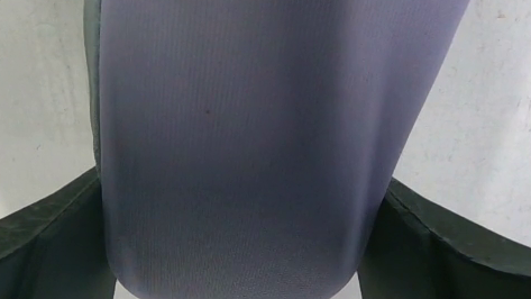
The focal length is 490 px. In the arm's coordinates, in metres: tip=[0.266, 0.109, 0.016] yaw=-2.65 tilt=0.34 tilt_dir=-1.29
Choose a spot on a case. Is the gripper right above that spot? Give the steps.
Case: pixel (268, 66)
Going straight down, the gripper lands at: (236, 170)
Offset right in the image ≈ 0.004 m
Offset up in the image ≈ 0.052 m
Image right, in the arm's axes = (cos(yaw), sin(yaw)) = (cos(-2.65), sin(-2.65)) = (-0.882, -0.472)
Image up, in the arm's axes = (-sin(yaw), cos(yaw)) = (0.472, -0.882)
Move = offset right × image right + offset up × image up = 0.004 × (-0.882, -0.472) + 0.052 × (0.472, -0.882) = (0.021, -0.048) m
Goal = tip + move = (0.266, 0.109) + (0.021, -0.048) = (0.287, 0.061) m
Distance to move = √(0.021² + (-0.048)²) = 0.052 m
Lined up (within 0.02 m)? 0.052 ≥ 0.02, so no
